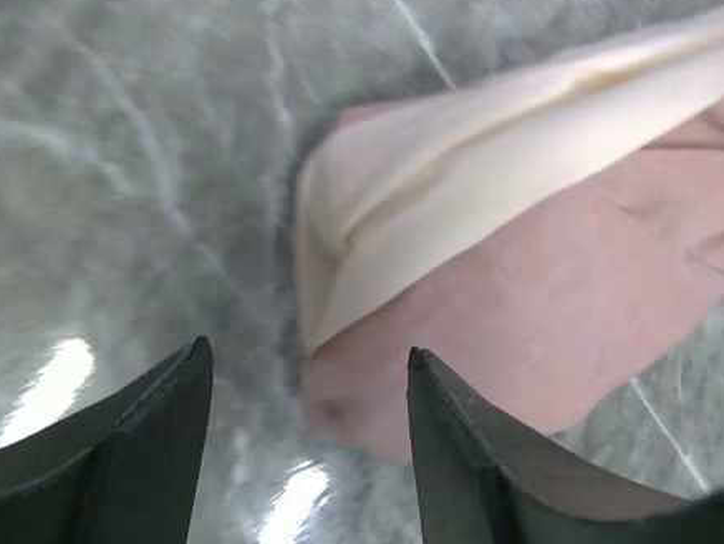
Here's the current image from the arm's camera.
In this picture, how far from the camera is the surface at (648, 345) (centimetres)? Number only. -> 24.8
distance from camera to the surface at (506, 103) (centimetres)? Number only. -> 18.9
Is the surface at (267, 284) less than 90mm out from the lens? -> no
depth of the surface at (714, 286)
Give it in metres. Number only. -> 0.259
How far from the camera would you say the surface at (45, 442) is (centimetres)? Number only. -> 8.7
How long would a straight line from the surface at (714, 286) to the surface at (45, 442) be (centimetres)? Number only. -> 25.1
